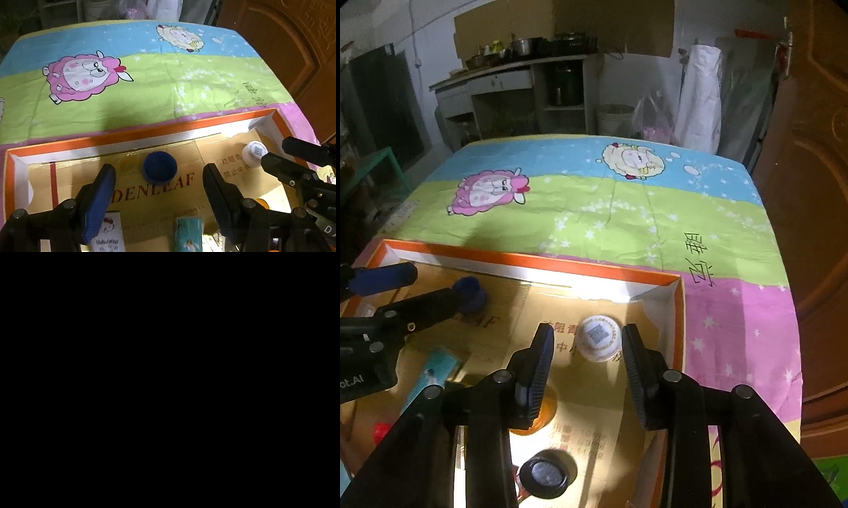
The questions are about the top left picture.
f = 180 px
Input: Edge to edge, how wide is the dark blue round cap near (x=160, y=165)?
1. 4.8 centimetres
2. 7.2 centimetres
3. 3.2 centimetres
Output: 3
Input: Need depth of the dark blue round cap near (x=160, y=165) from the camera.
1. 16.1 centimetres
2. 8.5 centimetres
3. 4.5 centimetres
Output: 1
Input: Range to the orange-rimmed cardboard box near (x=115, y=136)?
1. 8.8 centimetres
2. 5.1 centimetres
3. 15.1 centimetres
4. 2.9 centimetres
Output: 3
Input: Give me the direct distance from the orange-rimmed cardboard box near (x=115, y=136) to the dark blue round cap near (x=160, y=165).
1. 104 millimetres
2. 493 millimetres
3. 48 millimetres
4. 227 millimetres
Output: 3
